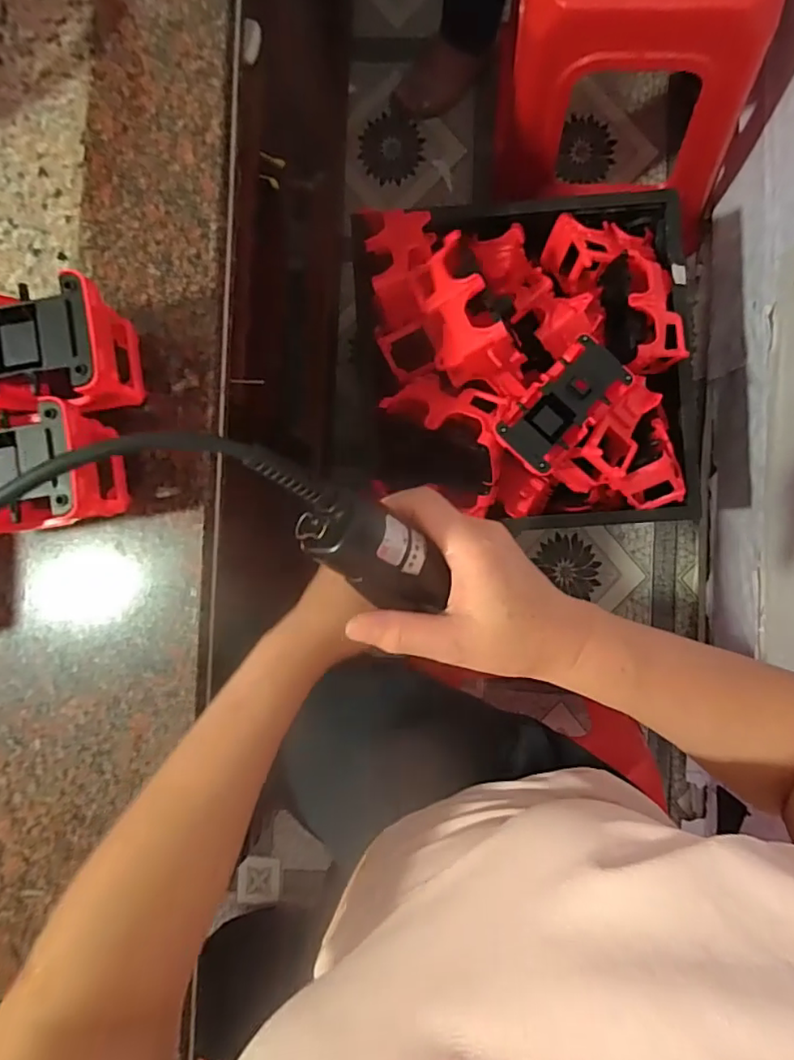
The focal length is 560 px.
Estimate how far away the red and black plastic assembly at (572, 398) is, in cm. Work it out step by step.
Edge pixels: (613, 355), (514, 456)
Physical span ≈ 15.7 cm
Span in pixels = sqrt((613 - 514)^2 + (456 - 355)^2) = 141 px
Distance = focal length * physical span / span in pixels = 560 * 15.7 / 141 = 62.4 cm
